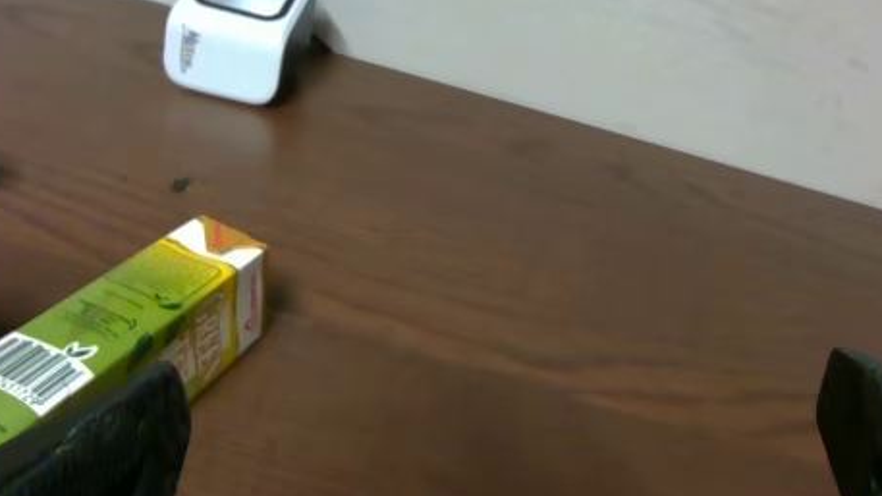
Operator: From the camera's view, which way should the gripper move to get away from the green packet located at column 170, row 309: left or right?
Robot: Right.
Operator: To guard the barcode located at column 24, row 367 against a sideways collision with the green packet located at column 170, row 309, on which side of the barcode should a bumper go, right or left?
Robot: Right.
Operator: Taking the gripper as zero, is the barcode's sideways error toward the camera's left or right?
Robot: Left.
